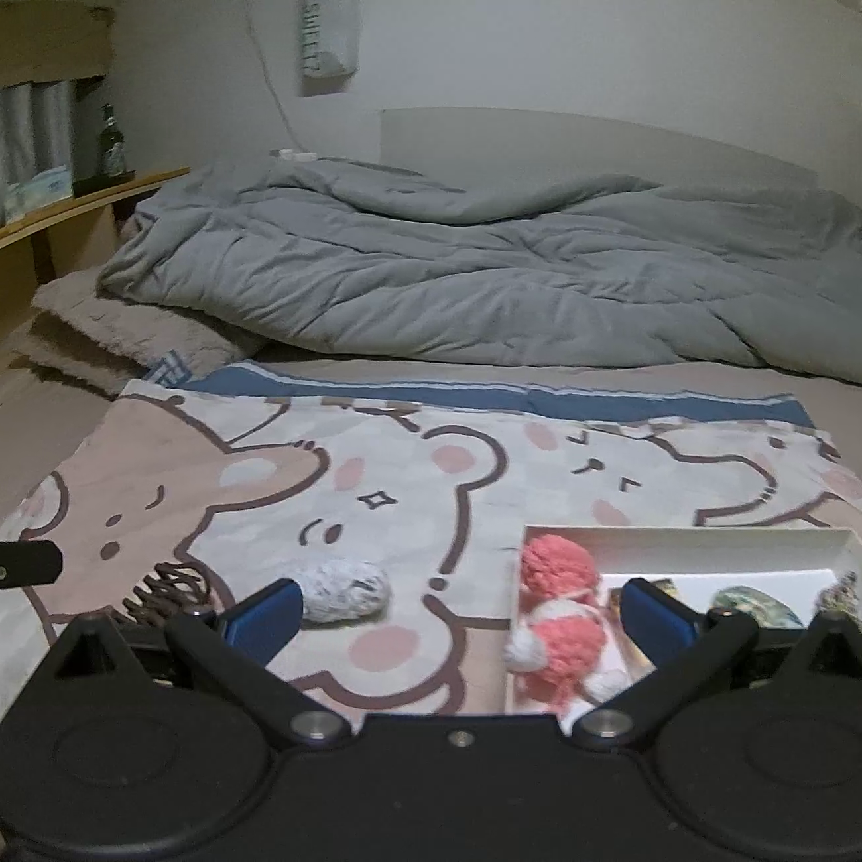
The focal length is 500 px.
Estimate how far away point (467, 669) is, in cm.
32.0
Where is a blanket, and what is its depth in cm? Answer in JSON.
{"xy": [323, 255], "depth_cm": 73.1}
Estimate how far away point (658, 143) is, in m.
0.947
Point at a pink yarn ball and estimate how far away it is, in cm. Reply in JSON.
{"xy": [555, 567], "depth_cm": 32.9}
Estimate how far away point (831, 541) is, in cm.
35.3
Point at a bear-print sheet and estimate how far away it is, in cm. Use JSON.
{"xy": [231, 486], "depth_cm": 47.1}
